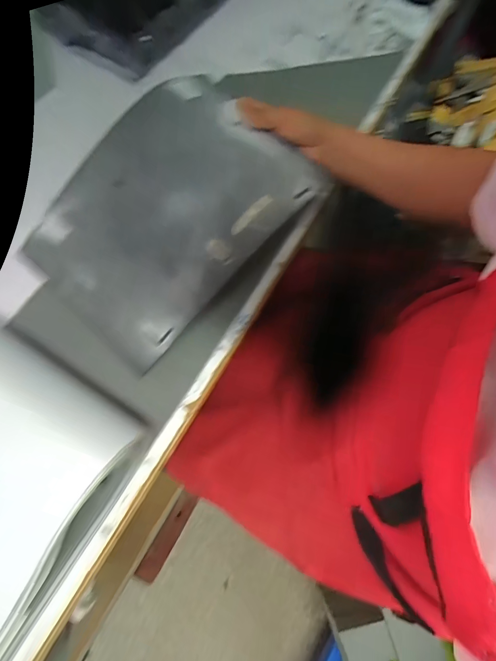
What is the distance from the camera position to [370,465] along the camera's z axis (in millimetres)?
308

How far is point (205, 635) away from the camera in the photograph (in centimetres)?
91.7

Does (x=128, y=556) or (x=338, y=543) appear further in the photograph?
(x=128, y=556)

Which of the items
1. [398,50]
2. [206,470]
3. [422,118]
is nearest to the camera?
[206,470]

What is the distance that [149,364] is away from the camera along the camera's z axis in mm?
366

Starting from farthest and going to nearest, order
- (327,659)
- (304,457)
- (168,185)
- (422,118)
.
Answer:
1. (327,659)
2. (422,118)
3. (304,457)
4. (168,185)

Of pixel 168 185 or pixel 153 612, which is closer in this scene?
pixel 168 185

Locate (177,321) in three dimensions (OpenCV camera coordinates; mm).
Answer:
(-82, -10, 356)

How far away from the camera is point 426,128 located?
25.36 inches

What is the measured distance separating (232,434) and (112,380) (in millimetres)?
180

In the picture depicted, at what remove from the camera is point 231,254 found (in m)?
0.342

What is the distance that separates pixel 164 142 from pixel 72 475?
85.7 cm

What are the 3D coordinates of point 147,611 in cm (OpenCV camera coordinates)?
(-30.0, 84.2, 92.2)

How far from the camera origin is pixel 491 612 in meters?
0.152

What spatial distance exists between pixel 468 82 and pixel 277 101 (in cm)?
36.5

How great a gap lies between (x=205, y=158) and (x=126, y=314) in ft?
0.670

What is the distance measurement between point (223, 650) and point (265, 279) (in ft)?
3.668

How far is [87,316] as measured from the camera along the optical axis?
14.78 inches

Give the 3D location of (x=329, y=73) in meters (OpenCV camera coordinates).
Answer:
(0.145, -0.456, 0.546)

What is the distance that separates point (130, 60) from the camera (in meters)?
0.542

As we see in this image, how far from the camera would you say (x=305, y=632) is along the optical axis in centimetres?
92.2

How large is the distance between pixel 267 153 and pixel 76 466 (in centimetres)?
89.6

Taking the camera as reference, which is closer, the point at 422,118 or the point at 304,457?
the point at 304,457
